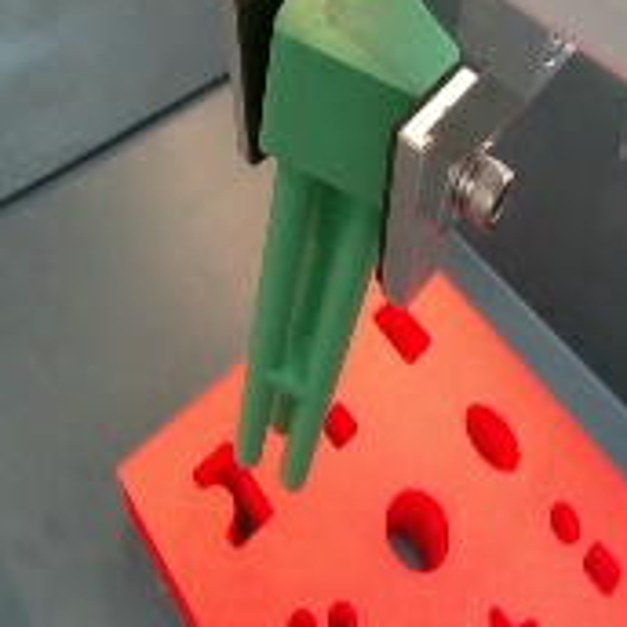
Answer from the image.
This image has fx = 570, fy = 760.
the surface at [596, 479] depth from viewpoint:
13.4 in
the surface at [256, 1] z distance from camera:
5.2 in
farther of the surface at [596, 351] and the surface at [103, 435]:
The surface at [596, 351]
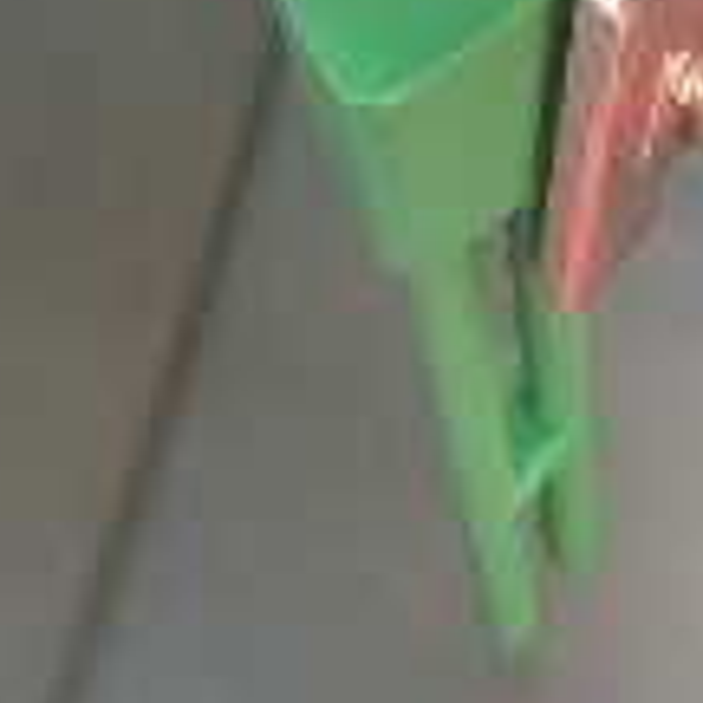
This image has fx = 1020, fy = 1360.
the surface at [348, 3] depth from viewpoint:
4.9 in
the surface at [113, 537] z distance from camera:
12.4 in
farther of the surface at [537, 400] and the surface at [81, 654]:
The surface at [81, 654]
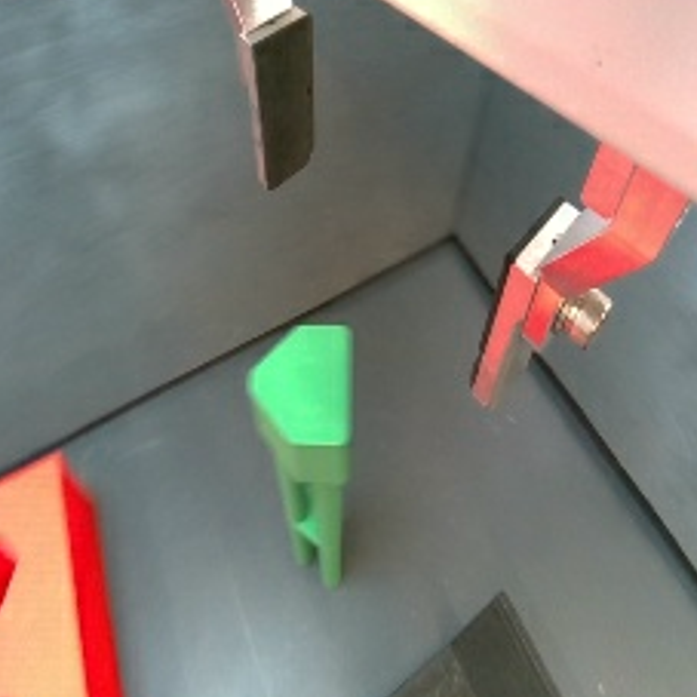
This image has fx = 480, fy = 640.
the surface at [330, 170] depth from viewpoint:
14.6 in
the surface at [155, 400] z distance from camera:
13.8 in
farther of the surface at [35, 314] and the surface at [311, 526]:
The surface at [35, 314]
